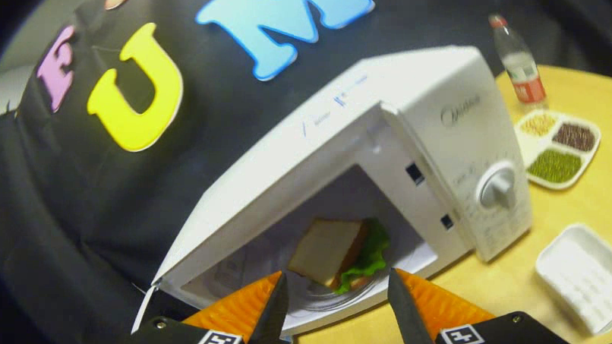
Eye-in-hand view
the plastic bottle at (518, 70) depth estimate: 25 centimetres
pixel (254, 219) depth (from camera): 20 centimetres
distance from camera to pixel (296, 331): 31 centimetres
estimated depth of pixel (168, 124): 52 centimetres
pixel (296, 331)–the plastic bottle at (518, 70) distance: 62 centimetres
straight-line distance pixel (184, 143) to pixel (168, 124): 7 centimetres
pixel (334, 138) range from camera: 17 centimetres
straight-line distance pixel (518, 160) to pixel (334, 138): 16 centimetres
